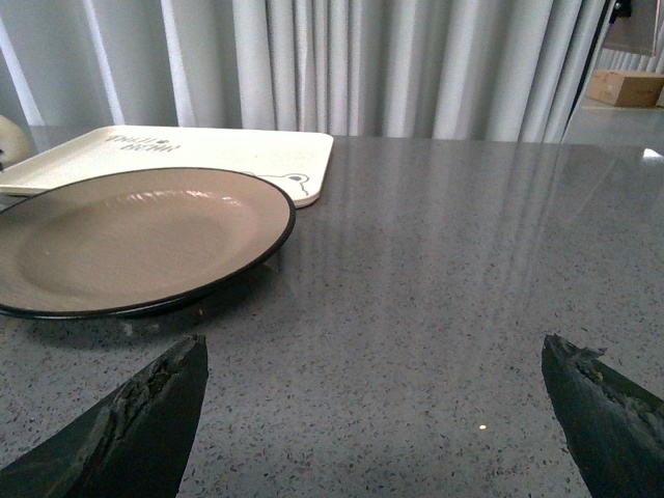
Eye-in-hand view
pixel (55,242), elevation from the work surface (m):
0.03
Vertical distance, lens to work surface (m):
0.18
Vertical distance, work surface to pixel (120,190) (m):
0.04
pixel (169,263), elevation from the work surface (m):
0.02
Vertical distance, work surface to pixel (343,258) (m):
0.00
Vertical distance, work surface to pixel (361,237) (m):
0.00
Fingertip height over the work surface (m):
0.11
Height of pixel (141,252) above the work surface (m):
0.02
